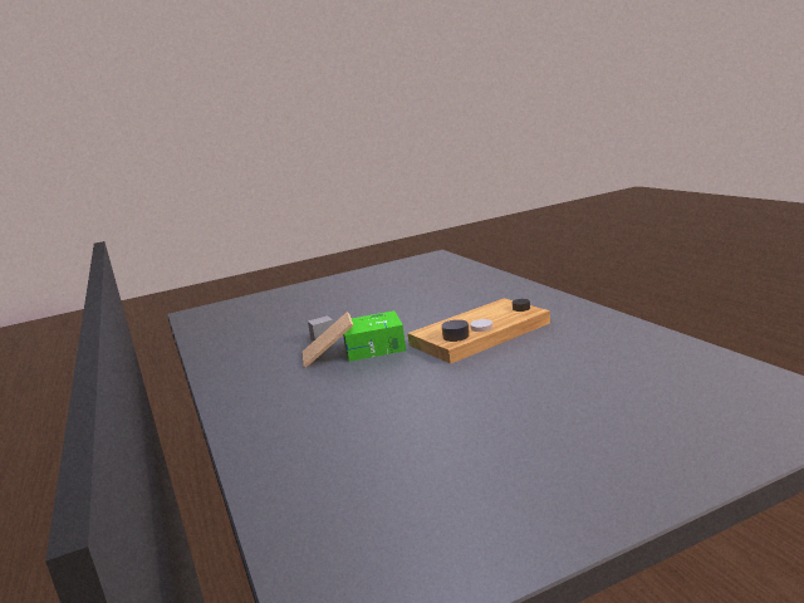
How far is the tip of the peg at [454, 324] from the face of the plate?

19 mm.

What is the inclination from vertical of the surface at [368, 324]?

89 degrees.

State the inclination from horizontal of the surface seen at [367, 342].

90 degrees.

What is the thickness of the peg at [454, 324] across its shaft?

40 mm.

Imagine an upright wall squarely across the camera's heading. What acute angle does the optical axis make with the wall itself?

72 degrees.

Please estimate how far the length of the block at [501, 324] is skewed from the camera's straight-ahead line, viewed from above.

59 degrees.

